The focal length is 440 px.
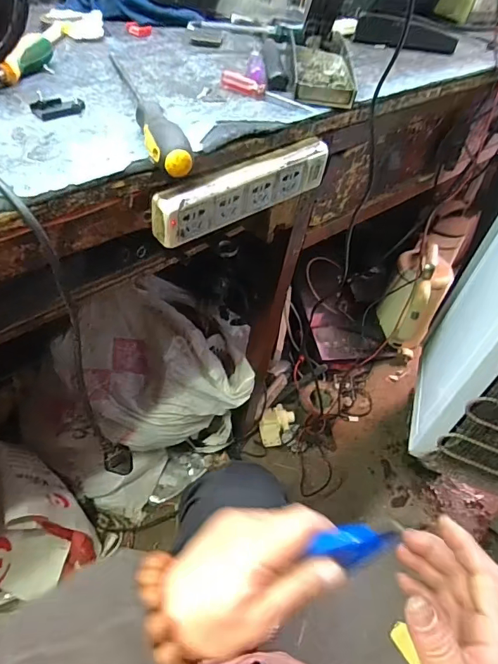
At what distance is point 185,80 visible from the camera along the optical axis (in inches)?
20.01

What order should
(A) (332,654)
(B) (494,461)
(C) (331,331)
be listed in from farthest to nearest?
1. (C) (331,331)
2. (A) (332,654)
3. (B) (494,461)

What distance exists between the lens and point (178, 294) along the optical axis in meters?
0.928

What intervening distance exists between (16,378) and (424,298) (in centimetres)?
104.5

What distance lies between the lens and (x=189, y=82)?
505 millimetres

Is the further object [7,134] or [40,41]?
[40,41]

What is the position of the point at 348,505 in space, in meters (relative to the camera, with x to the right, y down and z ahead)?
(0.241, 0.422, 1.061)

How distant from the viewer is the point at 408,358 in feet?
4.283

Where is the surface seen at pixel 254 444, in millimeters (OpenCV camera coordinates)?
(13, 277, 1075)

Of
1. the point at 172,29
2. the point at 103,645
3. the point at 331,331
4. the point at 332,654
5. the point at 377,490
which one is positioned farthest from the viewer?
the point at 331,331

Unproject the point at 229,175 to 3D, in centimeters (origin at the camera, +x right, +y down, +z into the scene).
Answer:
(-1.9, -15.2, 42.7)

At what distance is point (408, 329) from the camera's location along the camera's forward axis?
124.3 cm

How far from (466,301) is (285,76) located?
0.503m

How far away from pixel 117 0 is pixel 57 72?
232 mm

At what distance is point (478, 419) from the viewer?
2.141ft

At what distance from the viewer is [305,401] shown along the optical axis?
111.0cm

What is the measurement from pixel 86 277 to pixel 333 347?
31.95 inches

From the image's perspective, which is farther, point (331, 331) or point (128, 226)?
point (331, 331)

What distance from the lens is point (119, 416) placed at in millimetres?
828

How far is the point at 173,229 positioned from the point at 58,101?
0.174 meters

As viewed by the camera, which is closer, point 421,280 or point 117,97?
point 117,97

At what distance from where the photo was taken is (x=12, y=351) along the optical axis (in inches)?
39.39

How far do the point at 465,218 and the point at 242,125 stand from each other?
1.121 metres
